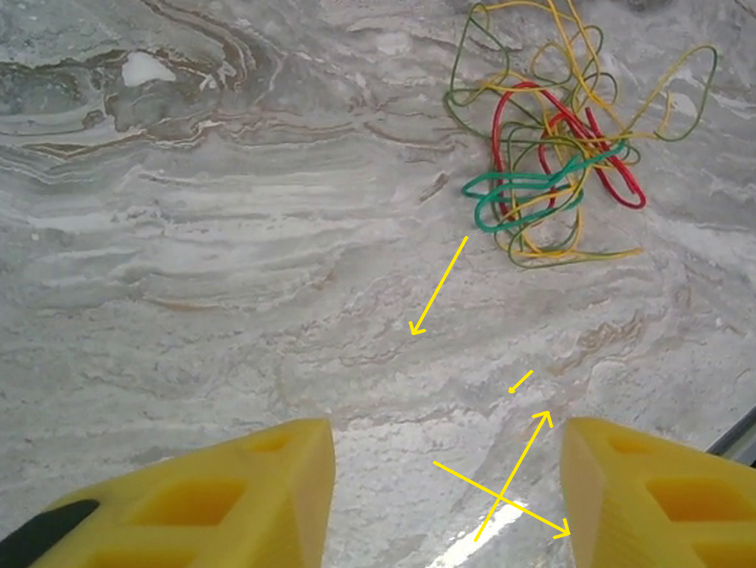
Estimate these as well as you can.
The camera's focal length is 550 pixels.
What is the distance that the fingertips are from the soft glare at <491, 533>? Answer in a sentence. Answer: The soft glare at <491, 533> lies roughly 178 millimetres from the fingertips.
